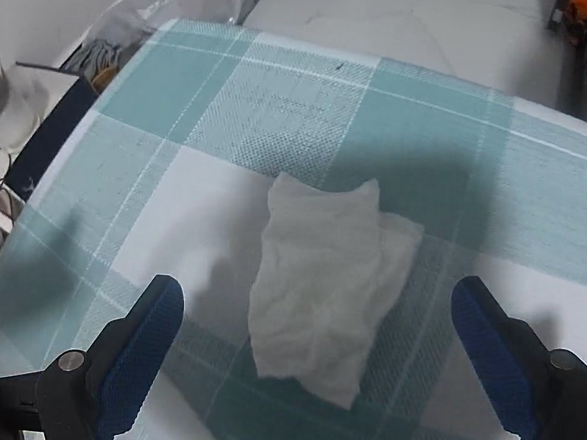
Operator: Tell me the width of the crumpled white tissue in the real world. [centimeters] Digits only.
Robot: 5.6
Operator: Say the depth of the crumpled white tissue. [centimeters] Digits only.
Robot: 14.3
